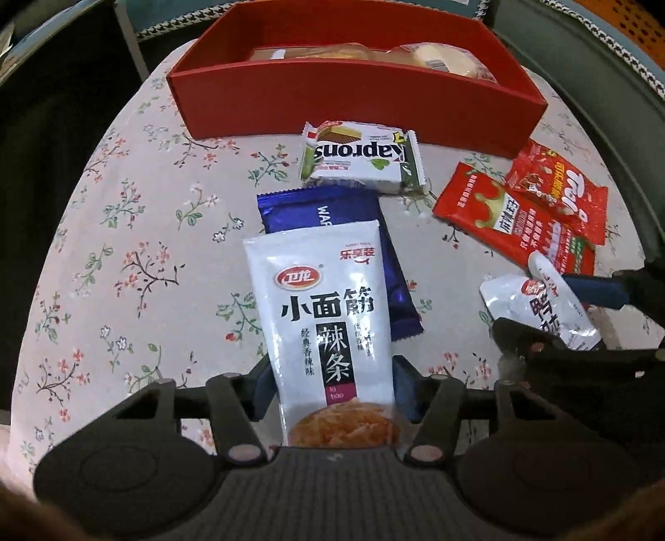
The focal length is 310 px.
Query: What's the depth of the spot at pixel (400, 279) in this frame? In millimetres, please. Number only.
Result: 175
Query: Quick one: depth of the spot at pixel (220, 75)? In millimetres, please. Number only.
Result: 163
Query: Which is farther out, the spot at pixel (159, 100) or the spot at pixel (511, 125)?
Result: spot at pixel (159, 100)
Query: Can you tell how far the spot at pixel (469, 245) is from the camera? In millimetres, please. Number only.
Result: 191
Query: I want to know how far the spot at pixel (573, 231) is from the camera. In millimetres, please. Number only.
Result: 188
